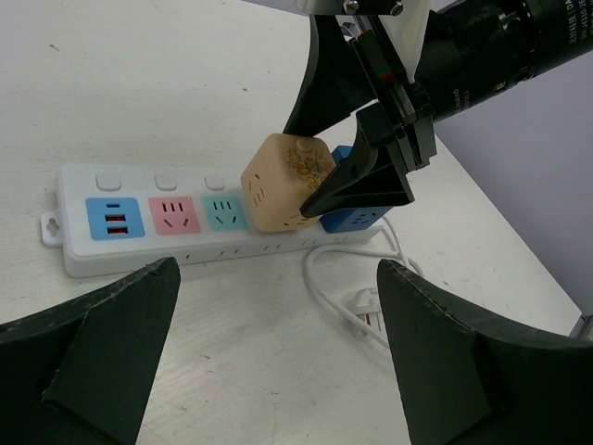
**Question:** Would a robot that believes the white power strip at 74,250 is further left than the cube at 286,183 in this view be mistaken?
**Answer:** No

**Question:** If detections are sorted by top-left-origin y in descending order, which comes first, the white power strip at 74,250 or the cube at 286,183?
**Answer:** The white power strip

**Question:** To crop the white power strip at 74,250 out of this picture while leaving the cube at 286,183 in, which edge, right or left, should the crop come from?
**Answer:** Left

